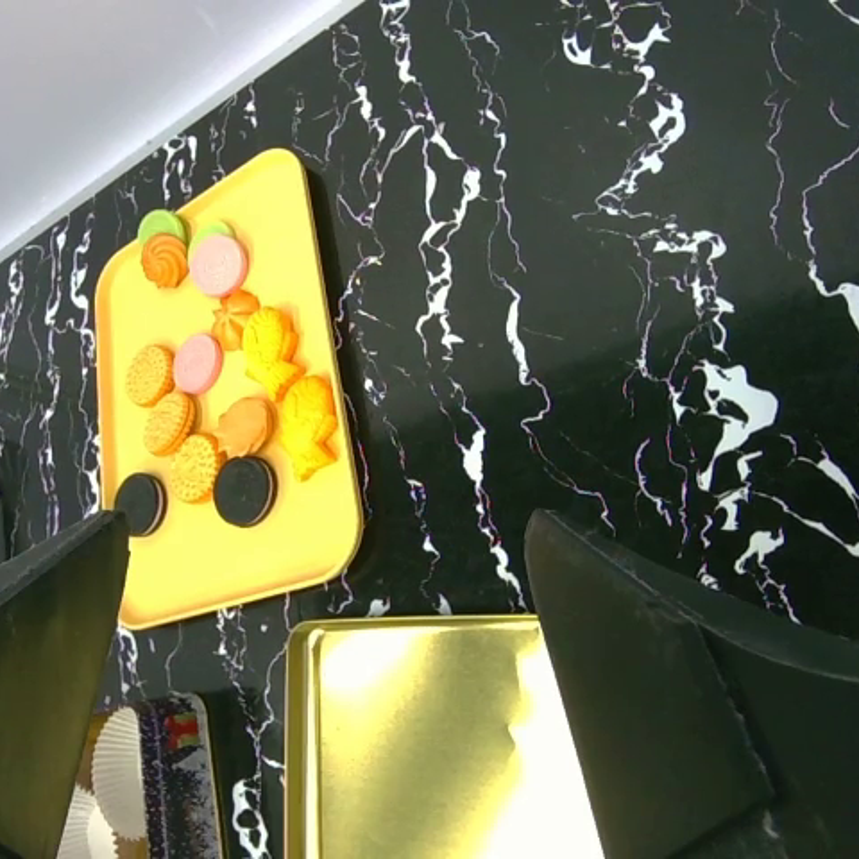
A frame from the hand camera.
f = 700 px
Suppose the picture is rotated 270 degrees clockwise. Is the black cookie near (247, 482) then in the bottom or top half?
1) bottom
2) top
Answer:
1
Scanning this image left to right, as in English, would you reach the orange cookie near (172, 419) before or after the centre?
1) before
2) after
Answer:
1
